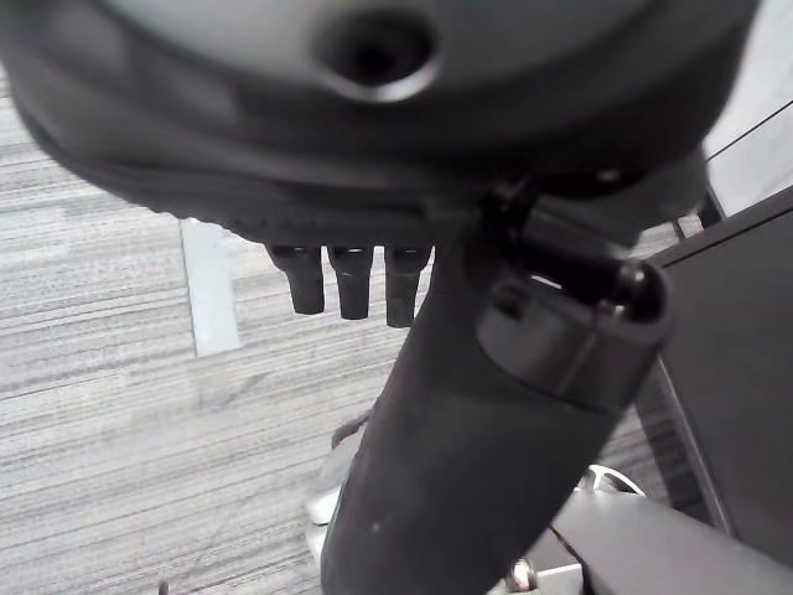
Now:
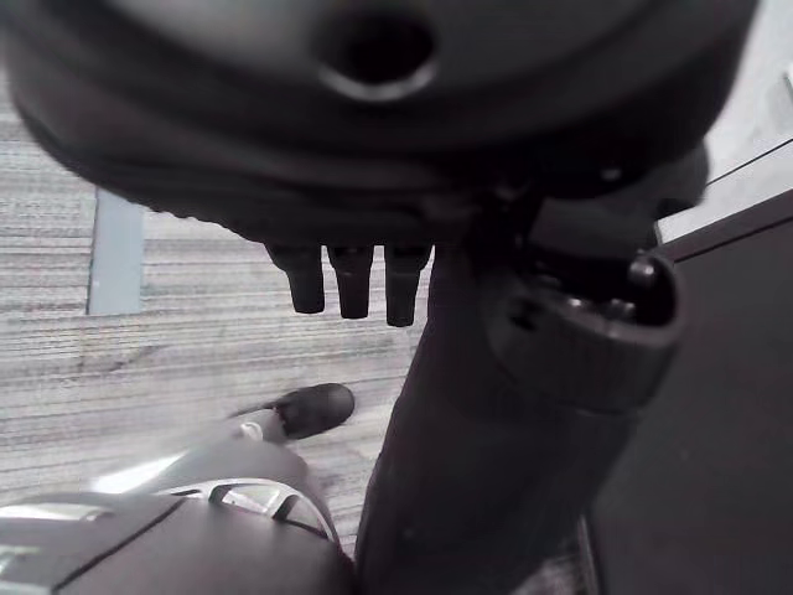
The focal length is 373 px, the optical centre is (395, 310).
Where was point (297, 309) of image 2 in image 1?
on the gripper
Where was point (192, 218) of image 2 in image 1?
moved
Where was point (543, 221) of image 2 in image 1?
on the gripper
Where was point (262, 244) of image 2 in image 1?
on the gripper
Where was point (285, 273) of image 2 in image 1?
on the gripper
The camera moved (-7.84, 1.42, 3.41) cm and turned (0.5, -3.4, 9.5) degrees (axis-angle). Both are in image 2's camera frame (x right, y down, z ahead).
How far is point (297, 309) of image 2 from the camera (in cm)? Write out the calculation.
Same point in image 1: it moves with the camera, so can't triangulate
Estimated depth ≈ 6.1 cm
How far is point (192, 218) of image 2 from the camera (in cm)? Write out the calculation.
Same point in image 1: it moved, so can't triangulate
Estimated depth ≈ 5.3 cm
